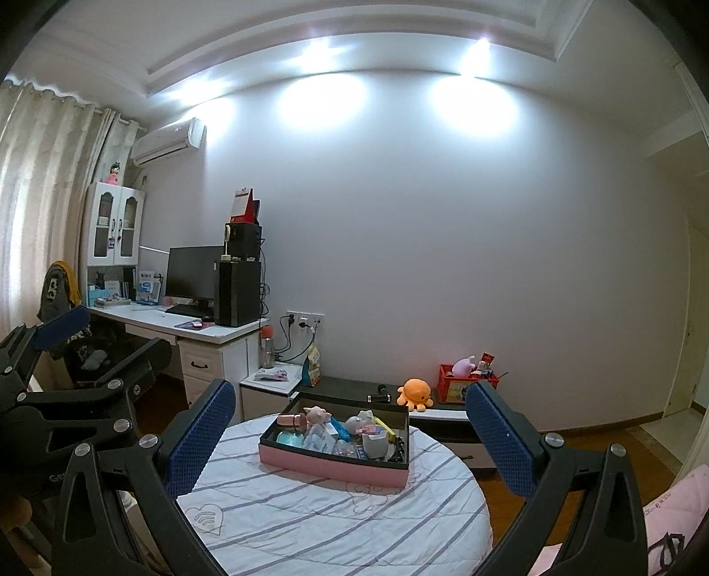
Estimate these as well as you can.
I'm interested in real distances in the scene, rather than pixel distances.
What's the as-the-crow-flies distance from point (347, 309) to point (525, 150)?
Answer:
About 1.61 meters.
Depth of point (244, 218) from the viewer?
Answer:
About 1.46 meters.
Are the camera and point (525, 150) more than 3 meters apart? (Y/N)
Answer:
N.
